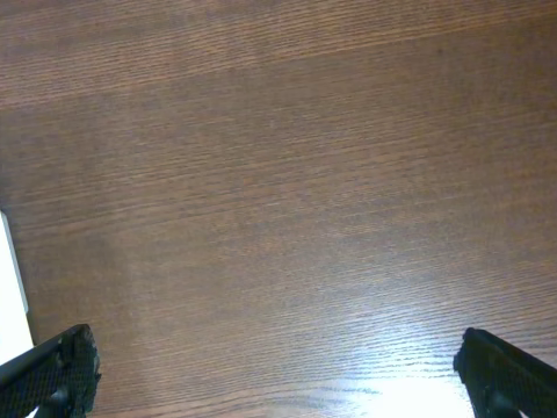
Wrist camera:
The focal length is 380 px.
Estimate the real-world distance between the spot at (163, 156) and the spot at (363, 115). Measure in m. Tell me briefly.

Straight line: 0.158 m.

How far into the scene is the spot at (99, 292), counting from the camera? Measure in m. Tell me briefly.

Approximately 0.289 m.

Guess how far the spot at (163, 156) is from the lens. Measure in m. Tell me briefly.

Around 0.287 m.

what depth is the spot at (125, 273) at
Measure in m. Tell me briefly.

The camera is 0.290 m from the spot at (125, 273).

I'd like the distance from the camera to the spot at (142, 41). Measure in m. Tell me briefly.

Looks like 0.282 m.

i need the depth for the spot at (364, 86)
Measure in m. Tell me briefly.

It's about 0.292 m away.

